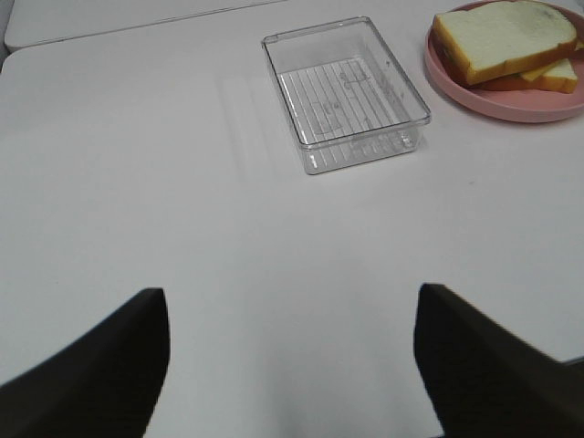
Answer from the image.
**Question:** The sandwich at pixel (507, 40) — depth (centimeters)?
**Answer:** roughly 50.2 cm

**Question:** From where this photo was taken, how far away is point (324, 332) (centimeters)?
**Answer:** roughly 36.1 cm

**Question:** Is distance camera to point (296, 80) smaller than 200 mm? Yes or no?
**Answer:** no

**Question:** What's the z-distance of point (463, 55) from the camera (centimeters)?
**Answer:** roughly 49.9 cm

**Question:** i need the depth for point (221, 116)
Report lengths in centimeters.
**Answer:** roughly 52.8 cm

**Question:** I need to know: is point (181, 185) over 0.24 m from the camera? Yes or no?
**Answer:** yes

